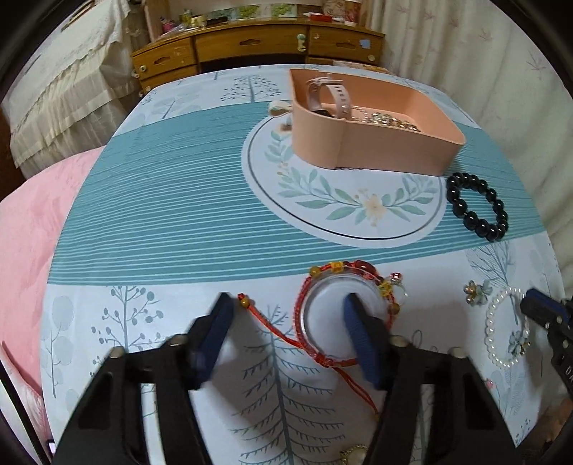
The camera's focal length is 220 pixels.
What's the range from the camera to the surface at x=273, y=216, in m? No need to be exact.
0.15
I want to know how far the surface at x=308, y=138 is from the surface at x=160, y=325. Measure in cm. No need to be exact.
17
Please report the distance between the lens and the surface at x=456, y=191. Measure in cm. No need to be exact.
15
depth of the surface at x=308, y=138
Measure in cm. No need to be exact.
16
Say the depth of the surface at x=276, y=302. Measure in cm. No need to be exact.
13
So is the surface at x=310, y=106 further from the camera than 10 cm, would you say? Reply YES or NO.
YES
